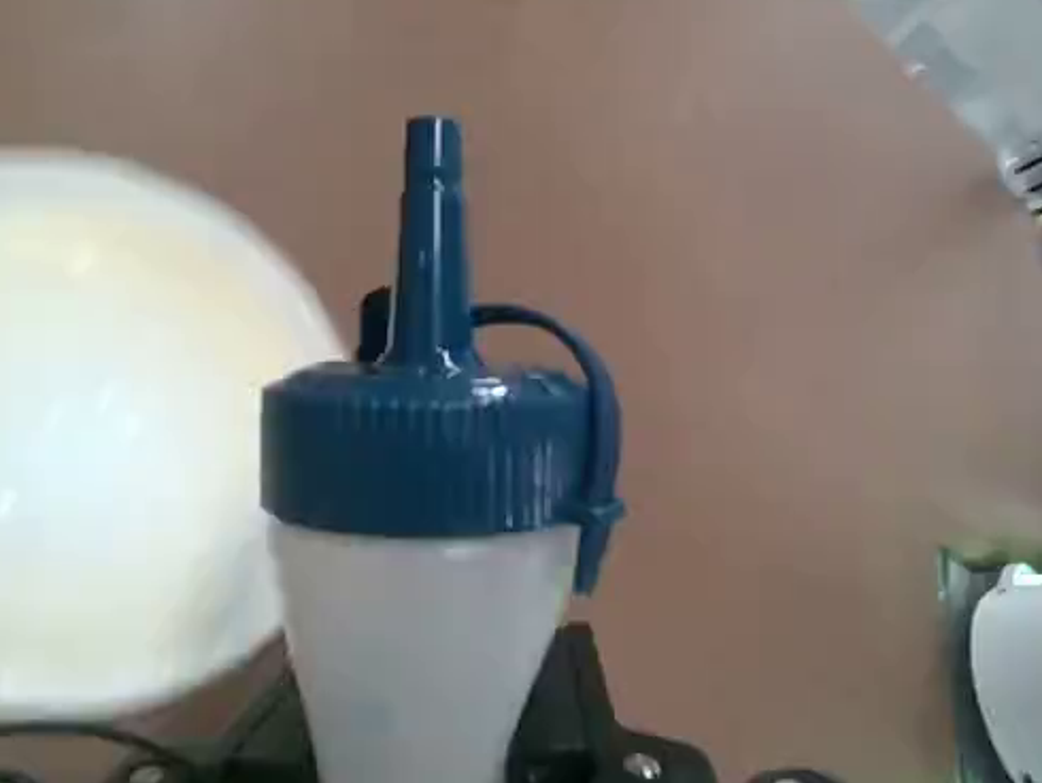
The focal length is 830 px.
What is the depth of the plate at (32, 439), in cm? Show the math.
True size ≈ 18.6 cm
Edges: (73, 154), (73, 718)
Size in pixels = 718 - 154 = 564 px
Distance = focal length · true size / size in pixels = 830 · 18.6 / 564 = 27.4 cm
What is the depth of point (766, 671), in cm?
42.9
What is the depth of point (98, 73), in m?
0.326
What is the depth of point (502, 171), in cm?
44.4
